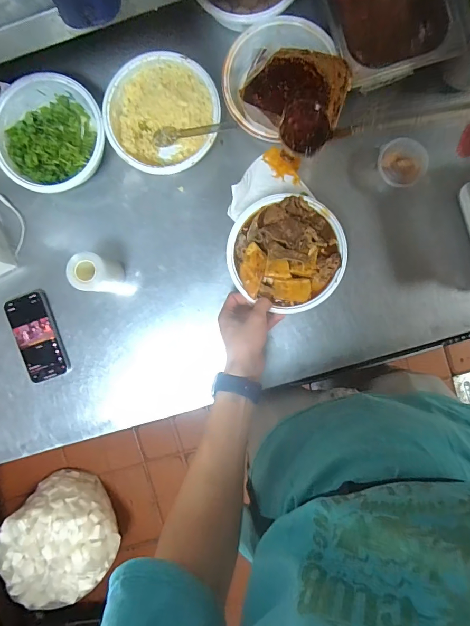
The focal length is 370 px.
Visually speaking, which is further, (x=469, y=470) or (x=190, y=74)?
(x=190, y=74)

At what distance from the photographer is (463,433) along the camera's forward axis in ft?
1.26

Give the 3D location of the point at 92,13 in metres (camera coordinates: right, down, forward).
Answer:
(-0.135, -0.283, 0.352)

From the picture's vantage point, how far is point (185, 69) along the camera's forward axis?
1.799 feet

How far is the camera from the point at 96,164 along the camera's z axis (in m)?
0.57

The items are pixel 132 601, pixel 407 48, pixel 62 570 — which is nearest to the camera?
pixel 132 601

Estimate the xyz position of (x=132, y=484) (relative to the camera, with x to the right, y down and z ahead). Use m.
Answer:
(-0.413, 0.691, 1.496)

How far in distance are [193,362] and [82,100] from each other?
444 millimetres

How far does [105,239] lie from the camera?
62.4 centimetres

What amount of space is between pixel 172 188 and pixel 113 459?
1257mm

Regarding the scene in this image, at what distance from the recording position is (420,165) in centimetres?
55.9

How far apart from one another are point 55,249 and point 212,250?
263 mm

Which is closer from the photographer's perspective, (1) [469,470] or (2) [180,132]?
(1) [469,470]

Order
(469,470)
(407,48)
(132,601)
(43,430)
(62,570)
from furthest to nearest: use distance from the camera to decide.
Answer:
(62,570), (43,430), (407,48), (469,470), (132,601)

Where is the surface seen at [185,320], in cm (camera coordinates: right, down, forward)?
(-8.2, 1.2, 61.0)

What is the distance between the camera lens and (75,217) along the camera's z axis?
616 mm

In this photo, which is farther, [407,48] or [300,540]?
[407,48]

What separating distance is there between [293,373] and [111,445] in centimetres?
117.7

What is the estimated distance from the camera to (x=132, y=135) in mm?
574

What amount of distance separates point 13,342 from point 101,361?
15.3 cm

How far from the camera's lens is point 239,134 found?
0.60 m

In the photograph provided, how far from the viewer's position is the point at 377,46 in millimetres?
553

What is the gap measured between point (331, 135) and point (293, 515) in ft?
1.23
